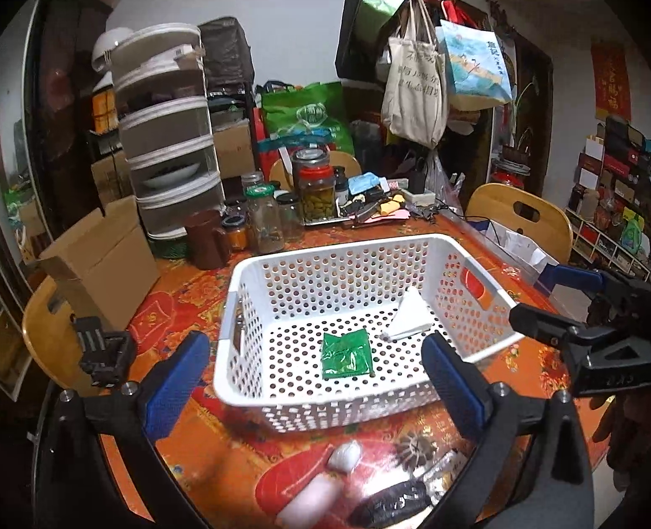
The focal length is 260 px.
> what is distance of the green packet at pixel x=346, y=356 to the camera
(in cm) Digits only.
31.7
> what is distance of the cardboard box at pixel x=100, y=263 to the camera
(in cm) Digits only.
31.9
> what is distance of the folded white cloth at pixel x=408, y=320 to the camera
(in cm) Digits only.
34.4
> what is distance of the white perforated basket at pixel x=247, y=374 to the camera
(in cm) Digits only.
24.4
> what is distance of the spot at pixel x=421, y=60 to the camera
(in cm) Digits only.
61.0
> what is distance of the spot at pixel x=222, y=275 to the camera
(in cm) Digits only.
50.9
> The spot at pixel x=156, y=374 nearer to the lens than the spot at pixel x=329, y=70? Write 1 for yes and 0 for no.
1
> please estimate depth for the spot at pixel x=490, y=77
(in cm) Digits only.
55.8
